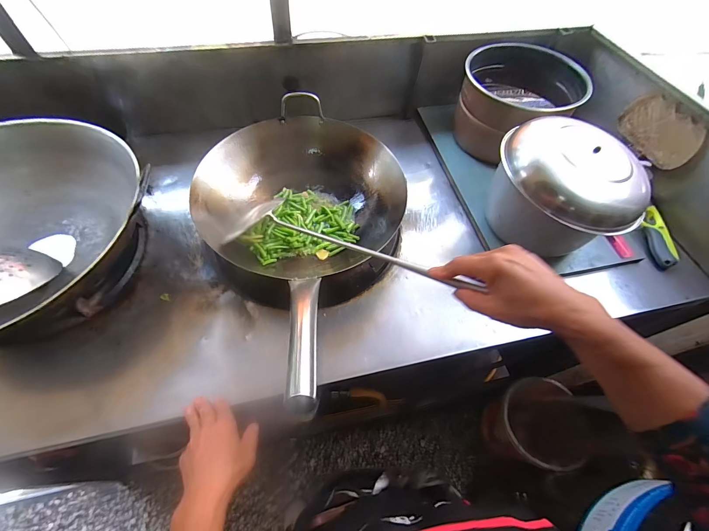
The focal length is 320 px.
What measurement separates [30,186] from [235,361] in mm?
506

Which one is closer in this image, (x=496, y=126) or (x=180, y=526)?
(x=180, y=526)

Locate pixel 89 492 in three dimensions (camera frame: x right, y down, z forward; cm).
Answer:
(-79.6, 68.3, 95.3)

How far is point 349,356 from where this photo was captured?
0.507m

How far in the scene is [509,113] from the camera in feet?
1.844

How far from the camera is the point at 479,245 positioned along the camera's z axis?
23.80 inches

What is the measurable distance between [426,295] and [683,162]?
443mm

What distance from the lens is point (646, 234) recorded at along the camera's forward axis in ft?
1.826

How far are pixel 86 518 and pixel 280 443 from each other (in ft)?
1.862

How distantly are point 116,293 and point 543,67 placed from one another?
850mm

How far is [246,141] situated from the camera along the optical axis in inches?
23.28

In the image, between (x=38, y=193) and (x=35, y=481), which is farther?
(x=35, y=481)

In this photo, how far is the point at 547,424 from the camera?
98.6cm

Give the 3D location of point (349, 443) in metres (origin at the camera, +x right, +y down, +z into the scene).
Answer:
(-0.015, 0.599, 1.065)

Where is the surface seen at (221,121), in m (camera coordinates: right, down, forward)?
(-0.283, -0.308, 0.676)

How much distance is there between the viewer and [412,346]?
0.515 metres

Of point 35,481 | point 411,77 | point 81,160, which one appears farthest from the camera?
point 35,481

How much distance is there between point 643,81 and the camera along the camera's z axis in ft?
1.694

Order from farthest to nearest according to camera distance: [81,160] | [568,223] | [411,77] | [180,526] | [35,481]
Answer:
[35,481] → [411,77] → [81,160] → [568,223] → [180,526]

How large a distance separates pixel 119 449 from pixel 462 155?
4.228 feet

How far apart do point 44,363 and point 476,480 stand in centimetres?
115.4

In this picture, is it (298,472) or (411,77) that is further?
(298,472)

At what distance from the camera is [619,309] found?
62.4 cm
